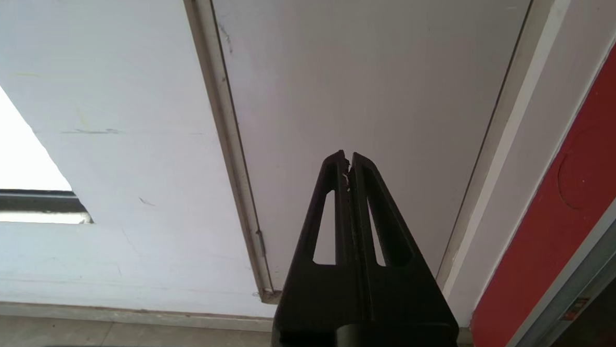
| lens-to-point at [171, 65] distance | 60.3 cm |
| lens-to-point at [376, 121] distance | 66.0 cm |
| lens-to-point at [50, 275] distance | 113.0 cm |
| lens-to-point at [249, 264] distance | 96.4 cm |
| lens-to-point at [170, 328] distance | 123.6 cm |
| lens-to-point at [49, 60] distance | 62.3 cm |
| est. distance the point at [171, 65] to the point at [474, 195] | 68.2 cm |
